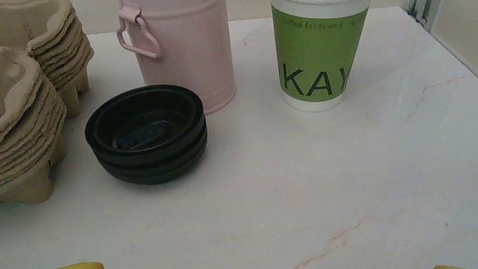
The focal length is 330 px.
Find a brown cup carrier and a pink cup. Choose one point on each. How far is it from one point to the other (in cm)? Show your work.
Brown cup carrier: pixel (31, 108), depth: about 21.7 cm
Pink cup: pixel (178, 29), depth: about 25.7 cm
Gap in the image plane: about 11.2 cm
Depth gap = 25.7 - 21.7 = 4.0 cm
Total distance = sqrt(gap in the image plane^2 + depth gap^2) = sqrt(11.2^2 + 4.0^2) = 11.9 cm
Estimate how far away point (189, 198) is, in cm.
24.9
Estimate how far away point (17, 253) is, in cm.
22.0
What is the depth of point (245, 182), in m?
0.26
